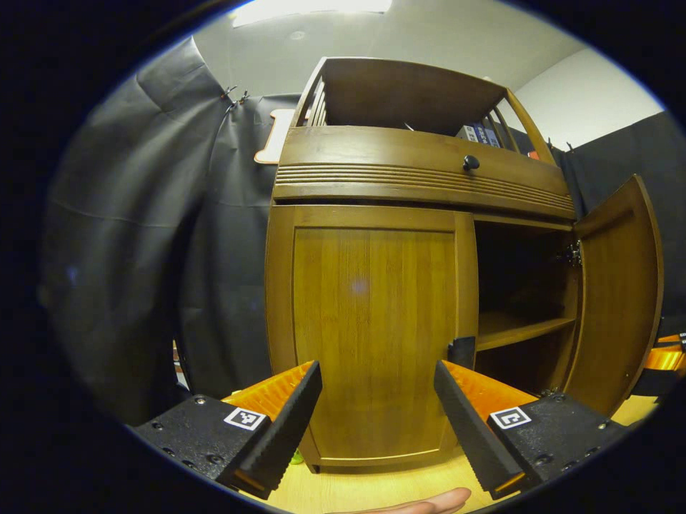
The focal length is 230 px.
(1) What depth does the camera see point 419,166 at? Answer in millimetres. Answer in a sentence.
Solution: From the viewpoint of this photo, point 419,166 is 293 mm away.
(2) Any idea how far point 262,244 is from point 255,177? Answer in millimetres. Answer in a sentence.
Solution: In the real scene, point 262,244 and point 255,177 are separated by 273 mm, point to point.
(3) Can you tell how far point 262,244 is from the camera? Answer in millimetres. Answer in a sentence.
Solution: Seen from the camera, point 262,244 lies at a depth of 663 mm.
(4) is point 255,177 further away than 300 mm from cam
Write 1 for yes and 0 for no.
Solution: 1
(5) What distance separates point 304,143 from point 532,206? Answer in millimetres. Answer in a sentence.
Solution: A string stretched from point 304,143 to point 532,206 would measure 394 mm.
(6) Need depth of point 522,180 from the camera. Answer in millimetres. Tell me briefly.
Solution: The range from the camera to point 522,180 is 292 mm.
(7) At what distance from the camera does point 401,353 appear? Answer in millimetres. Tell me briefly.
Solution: The camera depth at point 401,353 is 253 mm.
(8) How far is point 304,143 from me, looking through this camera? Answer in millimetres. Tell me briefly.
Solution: Point 304,143 has a depth from the camera of 303 mm.
